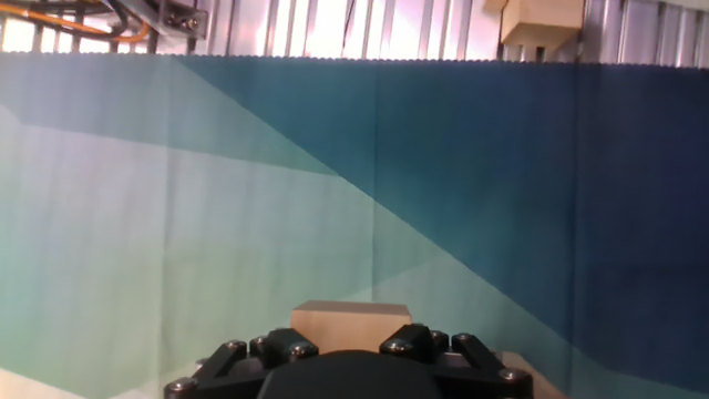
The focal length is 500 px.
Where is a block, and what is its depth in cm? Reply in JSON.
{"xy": [543, 22], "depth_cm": 45.7}
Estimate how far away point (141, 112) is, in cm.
51.8
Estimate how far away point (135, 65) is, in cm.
51.9
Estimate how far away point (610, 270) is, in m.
0.51
